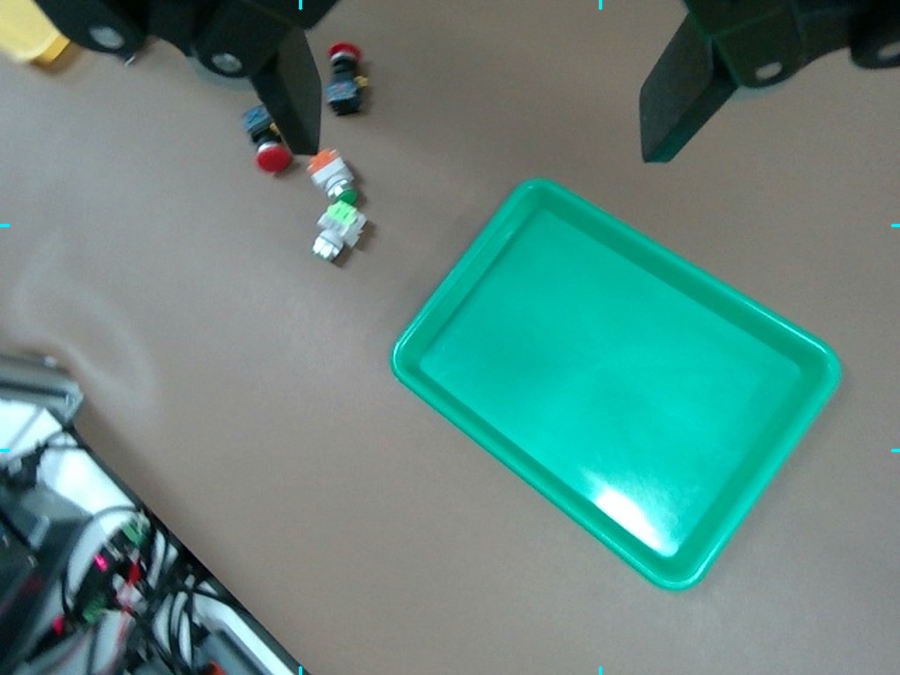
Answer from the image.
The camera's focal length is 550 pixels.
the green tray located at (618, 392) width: 0.337 meters
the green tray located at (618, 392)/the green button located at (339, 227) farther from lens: the green button
